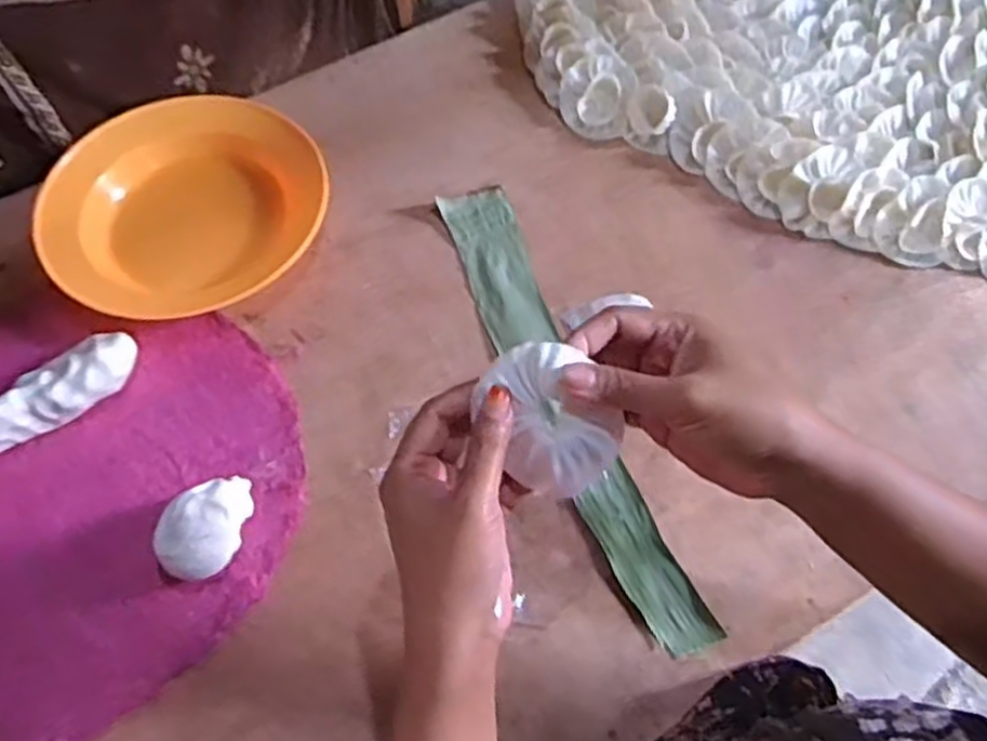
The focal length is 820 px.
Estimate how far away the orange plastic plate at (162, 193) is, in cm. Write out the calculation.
Edge pixels: (32, 208), (328, 207)
Actual size ≈ 24.2 cm
Apparent size = √((328 − 32)² + (208 − 207)²) = 296 px
Distance from the camera = focal length × actual size / apparent size = 820 × 24.2 / 296 = 67.0 cm
